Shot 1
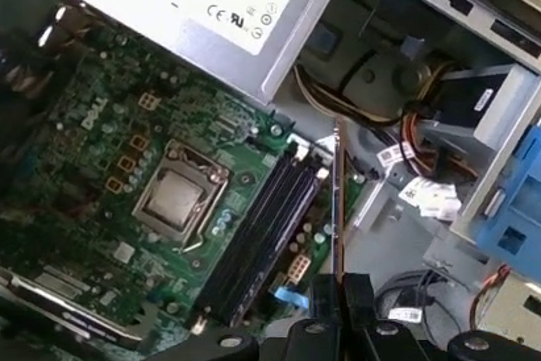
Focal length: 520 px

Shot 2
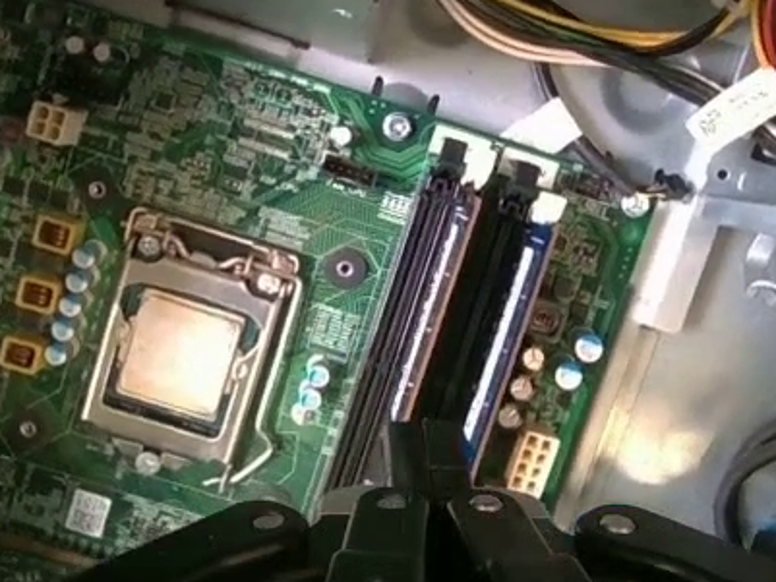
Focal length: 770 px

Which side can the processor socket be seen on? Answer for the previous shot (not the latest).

Left

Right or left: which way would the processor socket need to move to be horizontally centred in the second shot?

Right

